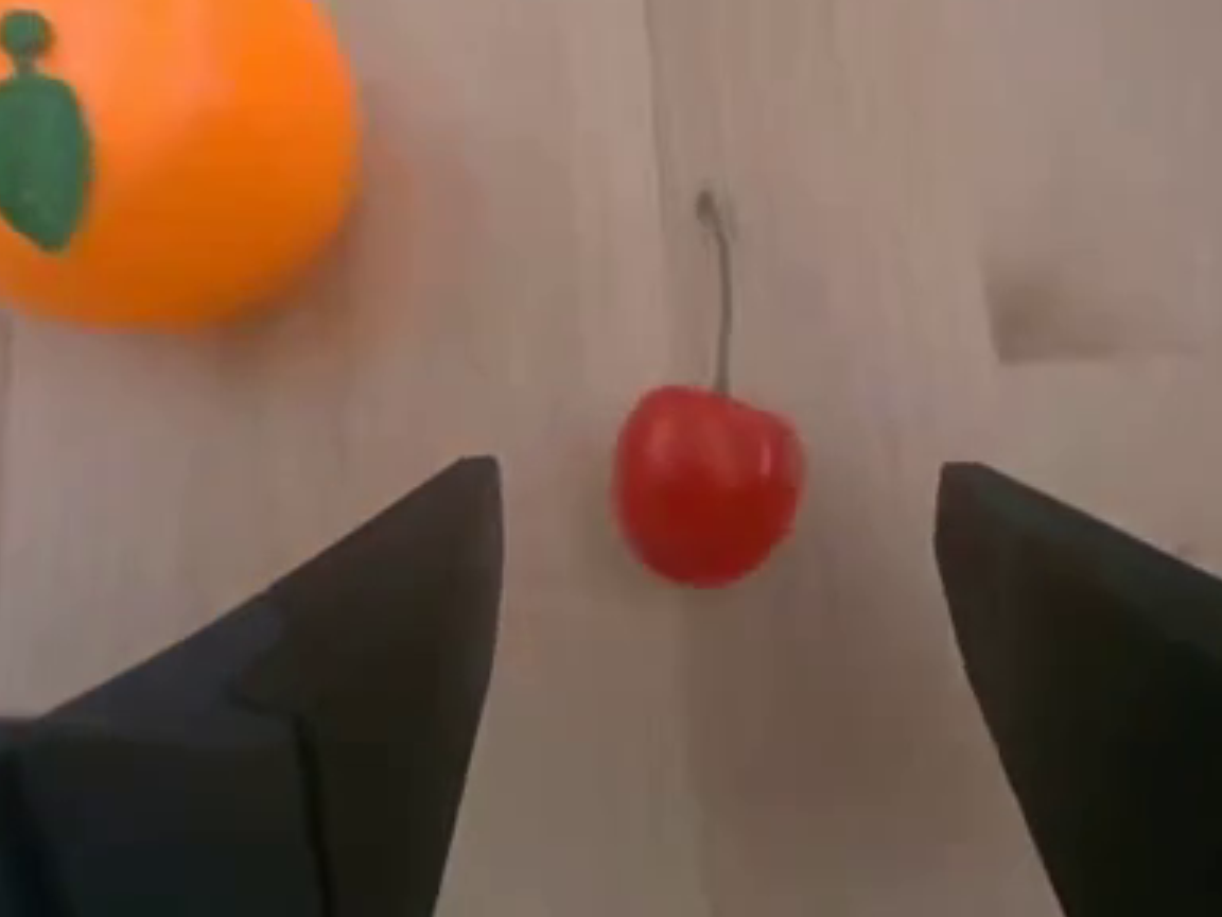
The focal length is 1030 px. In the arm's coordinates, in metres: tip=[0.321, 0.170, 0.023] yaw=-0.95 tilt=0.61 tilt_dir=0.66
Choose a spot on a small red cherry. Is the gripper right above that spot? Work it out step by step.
Small red cherry: pixel (708, 482)
Where the gripper would land: (730, 522)
Offset right in the image ≈ -0.003 m
Offset up in the image ≈ 0.005 m
Image right, in the arm's axes = (cos(yaw), sin(yaw)) = (cos(-0.95), sin(-0.95)) = (0.582, -0.813)
Image up, in the arm's axes = (-sin(yaw), cos(yaw)) = (0.813, 0.582)
Move = offset right × image right + offset up × image up = -0.003 × (0.582, -0.813) + 0.005 × (0.813, 0.582) = (0.002, 0.005) m
Target = tip + move = (0.321, 0.170) + (0.002, 0.005) = (0.323, 0.175) m
Length of the move = √(0.002² + 0.005²) = 0.005 m
Lined up (within 0.02 m)? 0.005 < 0.02, so yes
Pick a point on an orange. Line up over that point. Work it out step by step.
Orange: pixel (109, 106)
Where the gripper would land: (730, 522)
Offset right in the image ≈ -0.066 m
Offset up in the image ≈ 0.040 m
Image right, in the arm's axes = (cos(yaw), sin(yaw)) = (cos(-0.95), sin(-0.95)) = (0.582, -0.813)
Image up, in the arm's axes = (-sin(yaw), cos(yaw)) = (0.813, 0.582)
Move = offset right × image right + offset up × image up = -0.066 × (0.582, -0.813) + 0.040 × (0.813, 0.582) = (-0.006, 0.077) m
Target = tip + move = (0.321, 0.170) + (-0.006, 0.077) = (0.315, 0.247) m
Length of the move = √((-0.006)² + 0.077²) = 0.077 m
Lined up already (within 0.02 m)? 0.077 ≥ 0.02, so no
